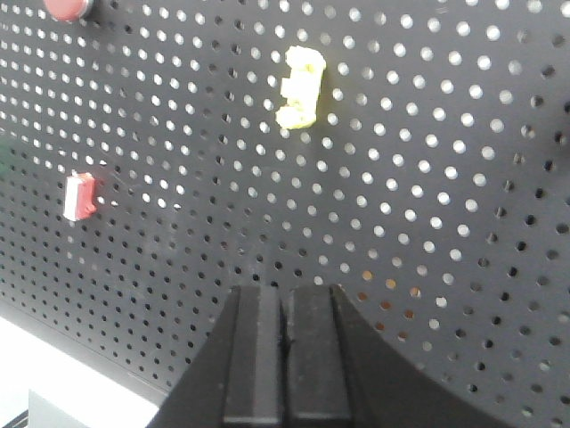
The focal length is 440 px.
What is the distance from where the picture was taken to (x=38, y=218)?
1.418 feet

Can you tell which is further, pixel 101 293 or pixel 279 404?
pixel 101 293

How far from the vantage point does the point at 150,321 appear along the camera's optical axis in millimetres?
397

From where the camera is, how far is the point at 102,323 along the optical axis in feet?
1.38

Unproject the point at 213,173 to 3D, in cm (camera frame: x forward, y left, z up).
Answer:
(34.0, 5.5, 2.1)

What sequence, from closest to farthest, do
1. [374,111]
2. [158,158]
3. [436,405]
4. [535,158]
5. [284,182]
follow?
[436,405] → [535,158] → [374,111] → [284,182] → [158,158]

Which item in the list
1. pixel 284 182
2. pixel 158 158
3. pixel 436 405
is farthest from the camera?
pixel 158 158

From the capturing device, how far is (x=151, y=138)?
361 millimetres

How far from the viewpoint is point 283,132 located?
309mm

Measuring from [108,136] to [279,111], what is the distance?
0.16 metres

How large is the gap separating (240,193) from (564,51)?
21.9 cm

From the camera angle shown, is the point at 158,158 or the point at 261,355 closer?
the point at 261,355

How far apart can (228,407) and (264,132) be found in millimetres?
257

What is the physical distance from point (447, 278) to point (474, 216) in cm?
4.3

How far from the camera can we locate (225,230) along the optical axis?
345 millimetres

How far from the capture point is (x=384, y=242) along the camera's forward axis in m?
0.29

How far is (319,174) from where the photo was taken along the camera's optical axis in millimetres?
302

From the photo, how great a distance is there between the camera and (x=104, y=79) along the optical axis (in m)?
0.37

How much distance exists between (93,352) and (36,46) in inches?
11.39

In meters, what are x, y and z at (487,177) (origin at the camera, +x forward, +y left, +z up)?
(0.259, -0.118, 0.013)

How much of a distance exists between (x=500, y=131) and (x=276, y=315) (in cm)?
20.9

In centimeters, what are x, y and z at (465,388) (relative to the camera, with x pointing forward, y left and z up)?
(28.6, -11.6, -12.1)
